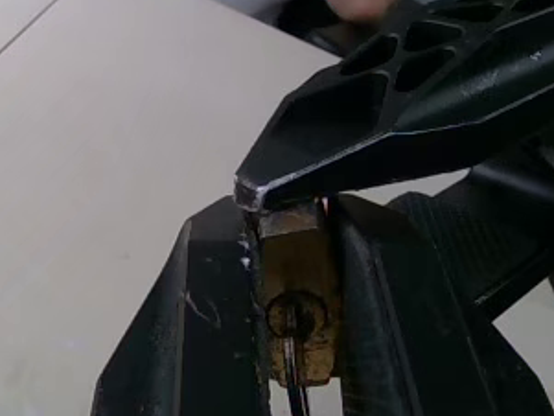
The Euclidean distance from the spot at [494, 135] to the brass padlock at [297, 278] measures 1.4 inches.
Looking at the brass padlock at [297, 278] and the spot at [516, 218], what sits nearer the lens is the brass padlock at [297, 278].
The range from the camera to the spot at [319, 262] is 3.5 inches.
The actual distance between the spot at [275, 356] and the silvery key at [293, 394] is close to 0.3 inches.
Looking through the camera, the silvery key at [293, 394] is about 3.8 inches away.
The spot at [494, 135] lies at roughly 4.0 inches from the camera.
